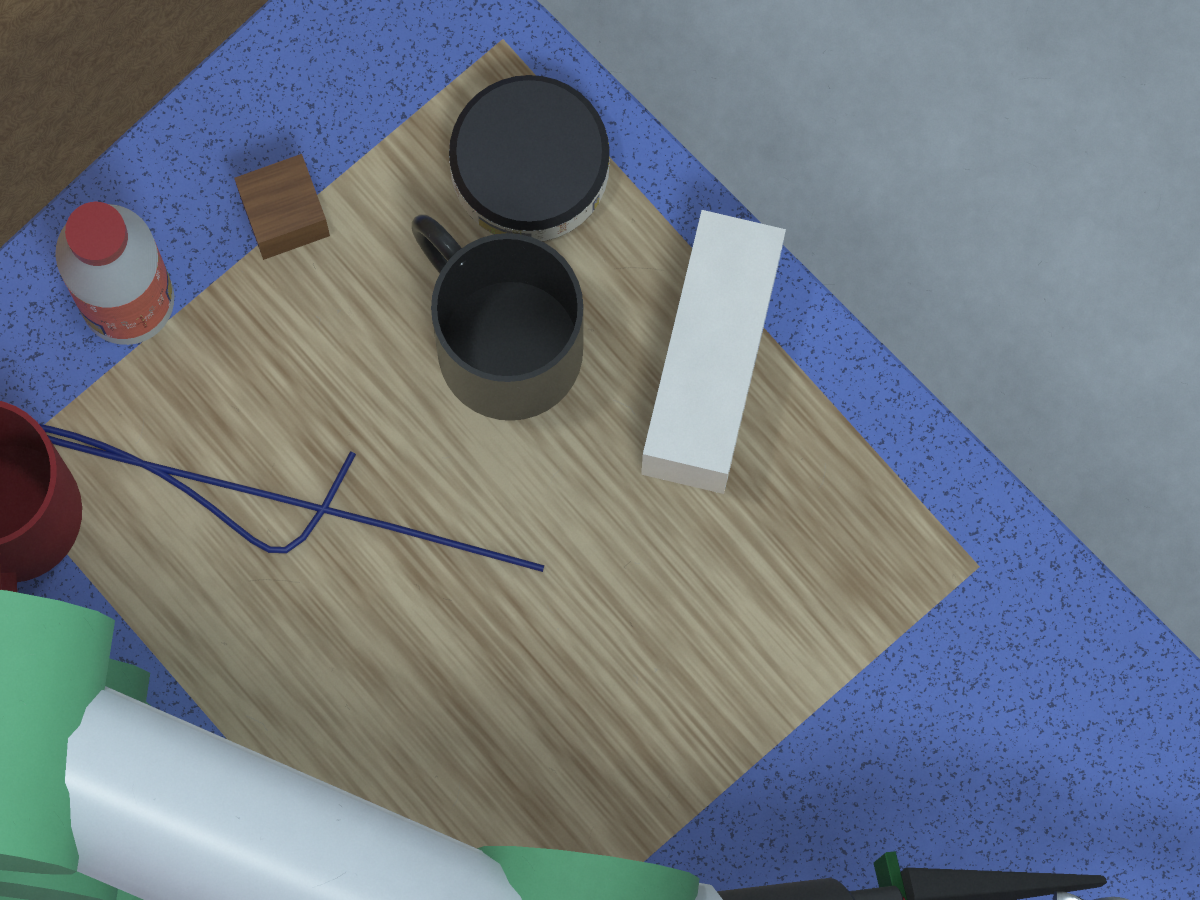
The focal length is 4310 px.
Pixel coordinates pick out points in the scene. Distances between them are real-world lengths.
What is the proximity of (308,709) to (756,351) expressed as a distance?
300 mm

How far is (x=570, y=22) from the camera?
117.81 inches

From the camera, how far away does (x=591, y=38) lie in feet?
9.811

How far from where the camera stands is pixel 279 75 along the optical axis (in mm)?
2324

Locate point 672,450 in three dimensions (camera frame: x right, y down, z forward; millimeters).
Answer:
(37, 0, 2227)

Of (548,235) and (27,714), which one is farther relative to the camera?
(548,235)

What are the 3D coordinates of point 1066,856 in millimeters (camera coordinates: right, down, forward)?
(243, 212, 2248)

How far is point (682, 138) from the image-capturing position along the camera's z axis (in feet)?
9.768

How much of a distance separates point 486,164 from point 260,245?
12.7cm

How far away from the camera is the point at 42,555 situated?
2231mm

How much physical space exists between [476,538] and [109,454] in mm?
199

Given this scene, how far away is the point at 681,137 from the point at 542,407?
733mm

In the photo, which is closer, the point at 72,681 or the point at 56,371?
the point at 72,681

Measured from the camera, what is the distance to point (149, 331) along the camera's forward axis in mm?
2282

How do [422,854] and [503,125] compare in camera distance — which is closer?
[422,854]

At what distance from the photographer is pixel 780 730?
2.259 metres

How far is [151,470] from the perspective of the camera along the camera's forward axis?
7.479 feet
